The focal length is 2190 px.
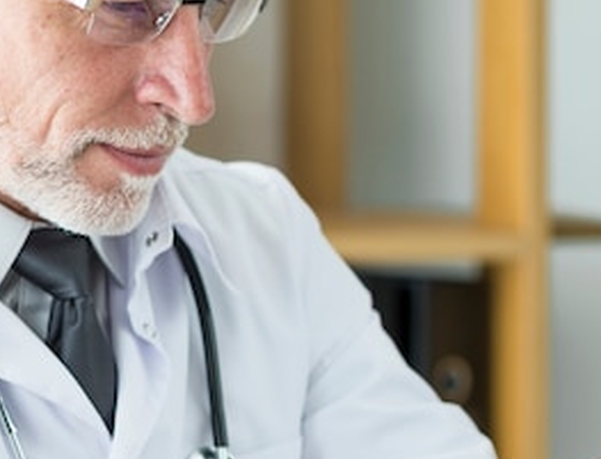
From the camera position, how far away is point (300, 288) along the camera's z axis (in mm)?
2009

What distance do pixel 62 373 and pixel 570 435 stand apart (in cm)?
186

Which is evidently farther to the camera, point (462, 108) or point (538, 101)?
point (462, 108)

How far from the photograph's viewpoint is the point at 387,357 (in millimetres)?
2023

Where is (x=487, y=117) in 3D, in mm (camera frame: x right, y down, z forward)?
(266, -159, 3103)

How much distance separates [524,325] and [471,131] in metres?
0.58

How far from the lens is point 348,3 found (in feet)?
11.3

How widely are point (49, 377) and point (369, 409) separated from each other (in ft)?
1.22

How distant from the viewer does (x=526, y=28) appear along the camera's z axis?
9.62 ft

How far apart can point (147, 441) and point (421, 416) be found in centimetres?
30

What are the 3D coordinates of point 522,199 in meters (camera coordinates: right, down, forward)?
(0.30, -0.04, 2.97)

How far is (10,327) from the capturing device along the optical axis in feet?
5.56

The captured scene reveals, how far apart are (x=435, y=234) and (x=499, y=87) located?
241mm

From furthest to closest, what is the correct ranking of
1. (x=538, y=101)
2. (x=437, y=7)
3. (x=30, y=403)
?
(x=437, y=7) > (x=538, y=101) > (x=30, y=403)

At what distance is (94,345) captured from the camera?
5.81 feet

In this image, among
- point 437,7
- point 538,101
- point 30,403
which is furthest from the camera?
point 437,7

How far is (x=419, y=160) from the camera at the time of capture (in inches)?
137

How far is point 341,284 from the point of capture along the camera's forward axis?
6.75 ft

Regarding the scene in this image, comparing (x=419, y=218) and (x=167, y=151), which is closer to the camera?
(x=167, y=151)

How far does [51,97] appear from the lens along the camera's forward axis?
1740 mm

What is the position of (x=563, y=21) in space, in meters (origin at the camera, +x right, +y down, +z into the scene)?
(0.41, -0.33, 3.43)

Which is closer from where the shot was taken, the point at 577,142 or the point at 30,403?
the point at 30,403

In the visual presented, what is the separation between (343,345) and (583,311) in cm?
150
